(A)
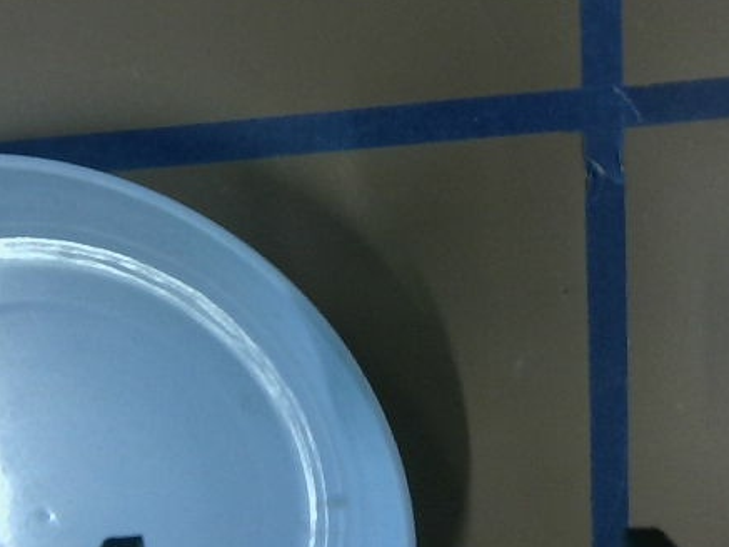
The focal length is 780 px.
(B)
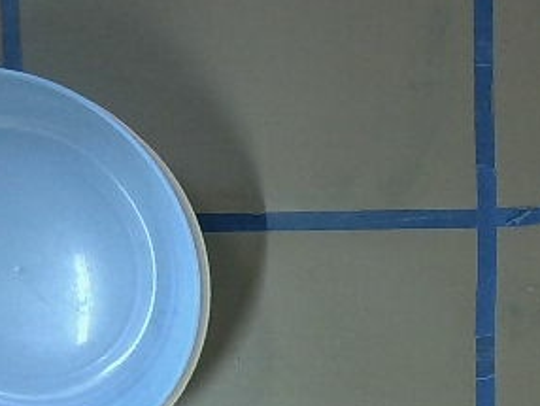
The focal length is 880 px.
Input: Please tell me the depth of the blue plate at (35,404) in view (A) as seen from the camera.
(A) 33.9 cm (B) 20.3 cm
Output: B
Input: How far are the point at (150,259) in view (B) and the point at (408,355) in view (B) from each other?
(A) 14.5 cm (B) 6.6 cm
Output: A
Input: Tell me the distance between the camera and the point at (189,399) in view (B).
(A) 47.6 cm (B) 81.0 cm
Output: A
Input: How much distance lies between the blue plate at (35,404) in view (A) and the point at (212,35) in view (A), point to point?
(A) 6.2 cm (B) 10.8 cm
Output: B
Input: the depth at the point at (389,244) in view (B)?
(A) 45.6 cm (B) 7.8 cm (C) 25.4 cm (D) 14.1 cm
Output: A
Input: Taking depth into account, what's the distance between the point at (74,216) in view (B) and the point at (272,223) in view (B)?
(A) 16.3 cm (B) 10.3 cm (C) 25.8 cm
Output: B
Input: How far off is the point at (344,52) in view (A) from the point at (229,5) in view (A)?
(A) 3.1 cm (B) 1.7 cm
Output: A
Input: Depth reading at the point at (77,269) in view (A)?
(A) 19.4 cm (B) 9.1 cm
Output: A
